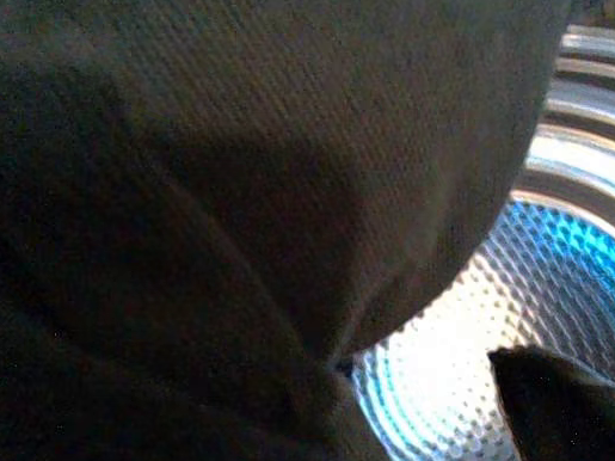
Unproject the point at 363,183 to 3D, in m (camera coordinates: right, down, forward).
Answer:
(0.008, -0.007, 0.069)

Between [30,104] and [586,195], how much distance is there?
17.59 inches

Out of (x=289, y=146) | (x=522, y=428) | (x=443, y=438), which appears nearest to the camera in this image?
(x=289, y=146)

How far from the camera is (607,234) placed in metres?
0.43

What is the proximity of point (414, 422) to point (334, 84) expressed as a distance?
40.2cm

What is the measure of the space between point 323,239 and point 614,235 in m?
0.43

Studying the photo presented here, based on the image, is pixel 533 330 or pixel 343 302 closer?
pixel 343 302

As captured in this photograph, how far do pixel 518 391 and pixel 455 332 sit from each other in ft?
1.16

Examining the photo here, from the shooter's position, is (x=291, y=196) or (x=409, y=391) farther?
(x=409, y=391)

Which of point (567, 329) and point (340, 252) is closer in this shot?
point (340, 252)

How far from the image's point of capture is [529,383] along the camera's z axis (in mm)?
87

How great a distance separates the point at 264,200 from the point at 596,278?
1.416 ft

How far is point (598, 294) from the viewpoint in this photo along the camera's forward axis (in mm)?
410

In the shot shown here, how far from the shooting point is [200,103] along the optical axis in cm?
5.9

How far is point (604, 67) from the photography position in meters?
0.38

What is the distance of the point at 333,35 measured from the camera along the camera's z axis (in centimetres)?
6.2

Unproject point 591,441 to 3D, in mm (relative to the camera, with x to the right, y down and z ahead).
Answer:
(42, 31, 72)

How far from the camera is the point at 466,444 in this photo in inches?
15.48

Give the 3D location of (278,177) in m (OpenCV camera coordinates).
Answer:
(-0.004, -0.007, 0.064)

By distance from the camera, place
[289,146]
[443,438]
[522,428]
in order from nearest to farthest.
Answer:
1. [289,146]
2. [522,428]
3. [443,438]

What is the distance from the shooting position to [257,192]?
0.06m

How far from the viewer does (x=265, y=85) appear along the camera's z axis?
2.38 inches
